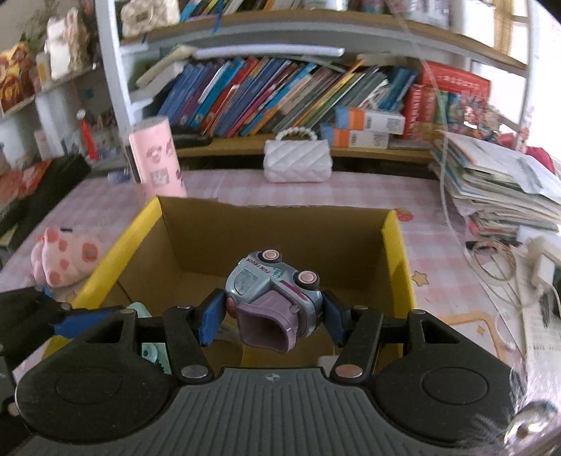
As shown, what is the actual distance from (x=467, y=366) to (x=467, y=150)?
0.43m

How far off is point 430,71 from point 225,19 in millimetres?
461

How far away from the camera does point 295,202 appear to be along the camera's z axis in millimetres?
438

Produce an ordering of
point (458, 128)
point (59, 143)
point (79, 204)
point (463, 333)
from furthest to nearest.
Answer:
point (59, 143) > point (79, 204) > point (458, 128) > point (463, 333)

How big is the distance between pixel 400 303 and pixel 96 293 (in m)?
0.23

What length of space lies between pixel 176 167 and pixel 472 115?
622mm

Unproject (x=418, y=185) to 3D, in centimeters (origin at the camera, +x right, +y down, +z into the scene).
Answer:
(30.3, -9.7, 47.1)

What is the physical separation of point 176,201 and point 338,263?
179 millimetres

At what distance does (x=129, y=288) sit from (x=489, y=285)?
0.44 m

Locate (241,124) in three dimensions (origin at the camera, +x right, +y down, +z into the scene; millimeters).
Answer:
(-67, -251, 573)

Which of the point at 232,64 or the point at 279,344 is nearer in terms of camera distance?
the point at 279,344

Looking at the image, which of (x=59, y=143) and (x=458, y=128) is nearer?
(x=458, y=128)

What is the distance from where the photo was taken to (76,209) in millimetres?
483

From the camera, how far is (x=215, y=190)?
483 millimetres

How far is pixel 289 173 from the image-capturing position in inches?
18.26

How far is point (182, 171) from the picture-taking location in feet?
1.83

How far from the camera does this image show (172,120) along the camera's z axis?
575 mm

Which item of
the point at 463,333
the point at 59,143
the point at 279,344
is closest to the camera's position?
the point at 279,344

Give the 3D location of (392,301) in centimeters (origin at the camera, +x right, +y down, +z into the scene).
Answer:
(8.9, 5.0, 17.3)

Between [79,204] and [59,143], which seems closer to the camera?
[79,204]

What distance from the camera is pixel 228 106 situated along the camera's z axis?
537 millimetres

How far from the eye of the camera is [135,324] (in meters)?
0.08

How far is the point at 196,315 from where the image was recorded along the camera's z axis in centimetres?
10.2
